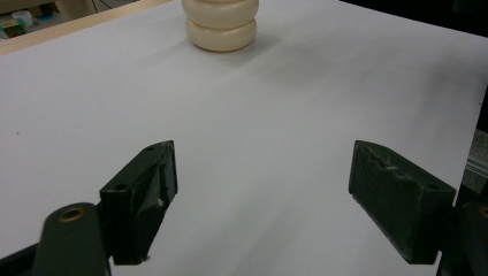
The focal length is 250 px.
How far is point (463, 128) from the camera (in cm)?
26.9
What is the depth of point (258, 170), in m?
0.218
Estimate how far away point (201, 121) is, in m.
0.257
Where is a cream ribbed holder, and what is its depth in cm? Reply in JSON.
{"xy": [221, 21], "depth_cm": 31.0}
